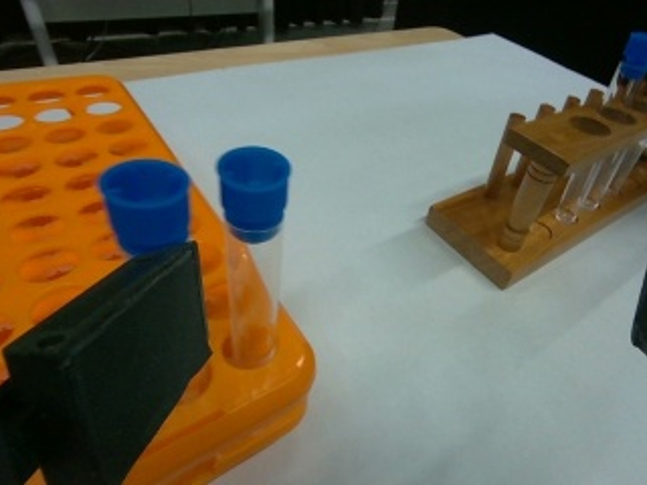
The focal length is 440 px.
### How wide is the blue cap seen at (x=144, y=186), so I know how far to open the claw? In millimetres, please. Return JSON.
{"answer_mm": 14}

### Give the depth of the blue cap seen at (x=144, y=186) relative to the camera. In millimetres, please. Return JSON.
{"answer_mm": 88}

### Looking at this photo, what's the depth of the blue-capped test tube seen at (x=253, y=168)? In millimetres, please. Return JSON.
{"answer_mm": 102}

